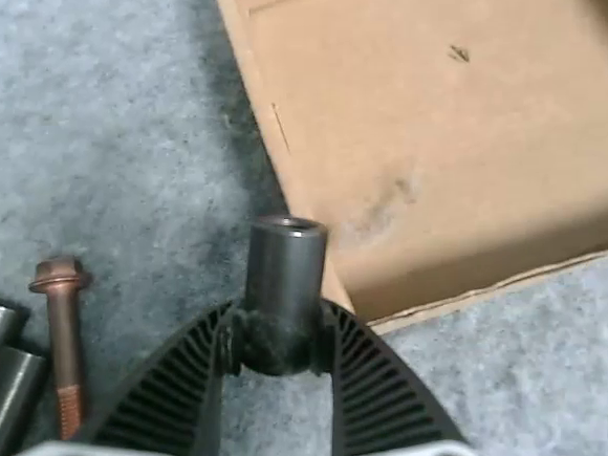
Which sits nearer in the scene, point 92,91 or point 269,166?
point 269,166

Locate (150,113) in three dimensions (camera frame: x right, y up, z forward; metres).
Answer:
(-0.064, 0.048, 0.198)

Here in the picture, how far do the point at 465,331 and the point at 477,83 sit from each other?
0.095 meters

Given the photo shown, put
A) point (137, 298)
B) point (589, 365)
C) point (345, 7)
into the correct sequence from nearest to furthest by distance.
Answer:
point (589, 365), point (137, 298), point (345, 7)

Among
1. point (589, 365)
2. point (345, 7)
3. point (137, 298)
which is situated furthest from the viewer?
point (345, 7)

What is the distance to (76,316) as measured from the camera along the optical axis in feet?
0.550

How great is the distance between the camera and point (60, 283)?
0.166m

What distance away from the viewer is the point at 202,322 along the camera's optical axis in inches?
4.42

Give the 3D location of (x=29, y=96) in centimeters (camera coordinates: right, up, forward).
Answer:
(-12.1, 5.8, 20.9)

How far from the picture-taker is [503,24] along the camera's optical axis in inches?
7.45

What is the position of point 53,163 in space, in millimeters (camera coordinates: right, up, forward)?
(-103, 27, 196)

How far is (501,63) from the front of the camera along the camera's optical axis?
184 millimetres

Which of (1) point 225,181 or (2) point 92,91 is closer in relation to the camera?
(1) point 225,181

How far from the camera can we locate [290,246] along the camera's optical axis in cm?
10.9

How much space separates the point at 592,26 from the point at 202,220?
0.169 m

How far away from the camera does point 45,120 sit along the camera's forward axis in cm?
20.4

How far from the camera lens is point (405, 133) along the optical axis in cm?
18.0

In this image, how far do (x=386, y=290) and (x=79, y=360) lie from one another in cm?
10.8

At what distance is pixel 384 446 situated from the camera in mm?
81

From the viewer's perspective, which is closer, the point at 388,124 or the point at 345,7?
the point at 388,124

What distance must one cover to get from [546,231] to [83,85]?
0.196m

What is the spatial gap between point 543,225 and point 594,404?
2.25 inches

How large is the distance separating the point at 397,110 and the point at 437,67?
0.081 feet
